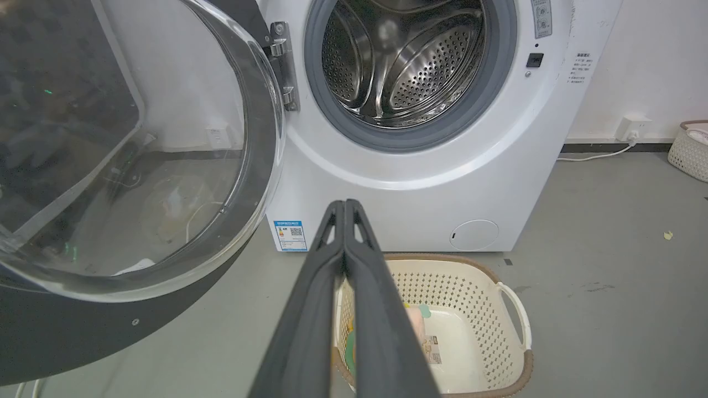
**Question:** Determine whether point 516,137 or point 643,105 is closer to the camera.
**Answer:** Point 516,137

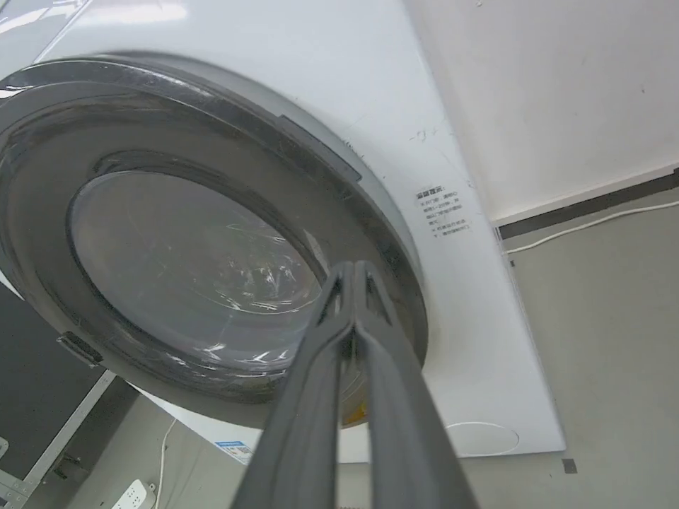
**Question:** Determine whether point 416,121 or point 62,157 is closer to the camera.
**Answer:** Point 416,121

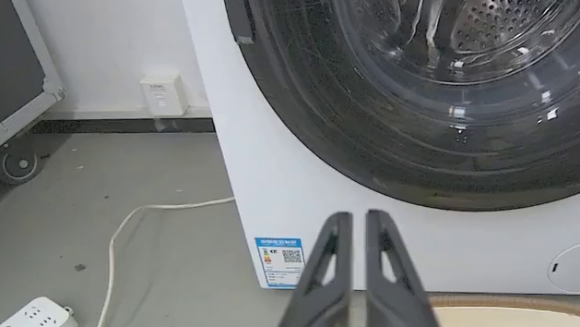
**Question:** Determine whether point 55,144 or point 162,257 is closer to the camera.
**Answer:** Point 162,257

